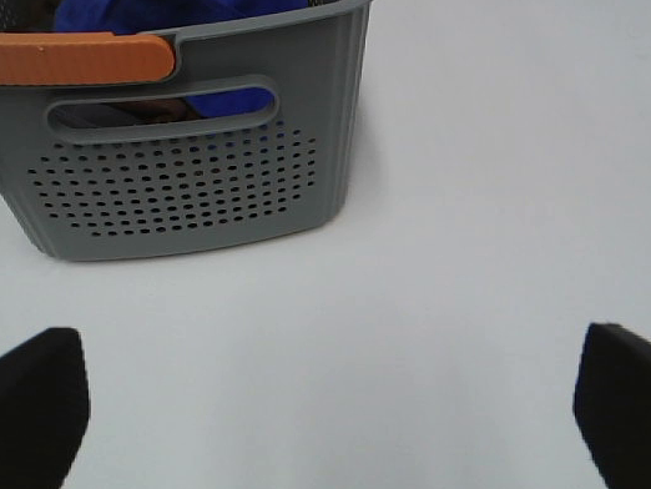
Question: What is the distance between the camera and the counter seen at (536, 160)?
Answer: 0.518 m

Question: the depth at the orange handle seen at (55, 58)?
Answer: 0.290 m

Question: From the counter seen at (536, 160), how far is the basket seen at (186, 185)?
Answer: 0.299 m

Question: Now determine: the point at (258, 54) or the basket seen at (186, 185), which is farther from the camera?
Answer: The basket seen at (186, 185)

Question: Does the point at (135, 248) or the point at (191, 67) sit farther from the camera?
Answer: The point at (135, 248)

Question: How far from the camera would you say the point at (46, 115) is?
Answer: 0.324 m

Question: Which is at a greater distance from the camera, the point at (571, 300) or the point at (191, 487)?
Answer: The point at (571, 300)

